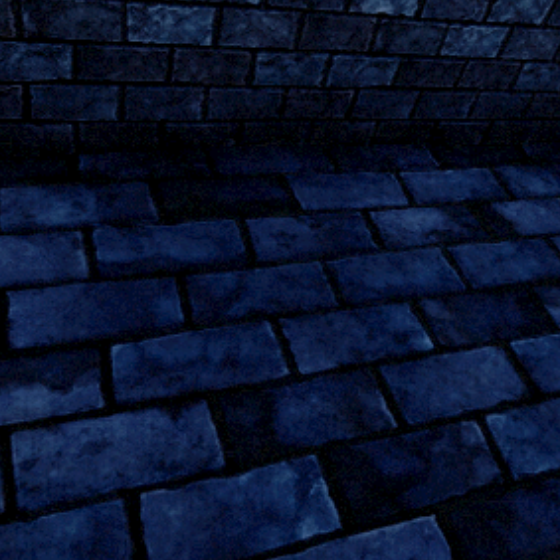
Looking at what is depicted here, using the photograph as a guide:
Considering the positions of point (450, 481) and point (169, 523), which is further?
point (450, 481)

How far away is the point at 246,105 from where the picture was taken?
295cm

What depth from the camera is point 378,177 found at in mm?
3223

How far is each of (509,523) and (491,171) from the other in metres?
2.03

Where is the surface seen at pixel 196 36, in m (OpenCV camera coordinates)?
(-0.34, -1.01, 2.62)

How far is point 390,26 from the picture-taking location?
2.86 meters

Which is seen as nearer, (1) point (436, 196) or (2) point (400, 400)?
(2) point (400, 400)

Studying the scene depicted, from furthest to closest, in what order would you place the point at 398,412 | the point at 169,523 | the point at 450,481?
the point at 398,412 > the point at 450,481 > the point at 169,523

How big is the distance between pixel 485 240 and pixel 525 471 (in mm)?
1205

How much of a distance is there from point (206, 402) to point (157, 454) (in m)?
0.25

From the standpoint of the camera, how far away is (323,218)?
293cm

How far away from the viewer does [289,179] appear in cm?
307

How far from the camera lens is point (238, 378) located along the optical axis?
2.25 metres

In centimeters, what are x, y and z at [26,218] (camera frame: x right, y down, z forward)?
(-99, -25, 254)

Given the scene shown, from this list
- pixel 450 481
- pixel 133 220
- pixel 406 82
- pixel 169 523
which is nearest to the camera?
pixel 169 523

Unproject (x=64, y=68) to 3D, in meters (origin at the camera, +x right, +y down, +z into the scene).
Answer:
(-0.86, -0.85, 2.55)

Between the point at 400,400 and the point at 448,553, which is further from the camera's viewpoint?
the point at 400,400

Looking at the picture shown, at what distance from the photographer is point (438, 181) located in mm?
3296

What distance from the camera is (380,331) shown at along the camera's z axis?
8.29 feet

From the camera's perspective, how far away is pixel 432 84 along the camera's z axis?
3.20m

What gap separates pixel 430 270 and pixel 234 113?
1164mm

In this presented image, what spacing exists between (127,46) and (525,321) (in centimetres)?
205

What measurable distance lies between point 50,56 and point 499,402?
87.0 inches
